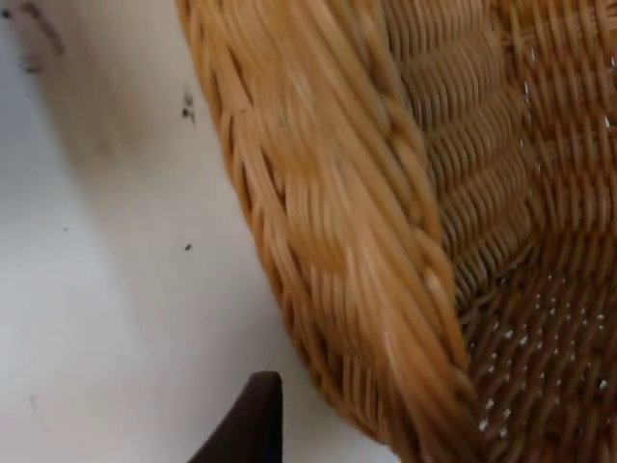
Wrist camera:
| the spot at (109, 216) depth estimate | 13 cm |
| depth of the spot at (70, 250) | 13 cm |
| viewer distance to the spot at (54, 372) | 12 cm |
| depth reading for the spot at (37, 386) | 12 cm |
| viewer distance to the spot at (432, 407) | 11 cm |
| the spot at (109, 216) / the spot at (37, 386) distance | 4 cm |
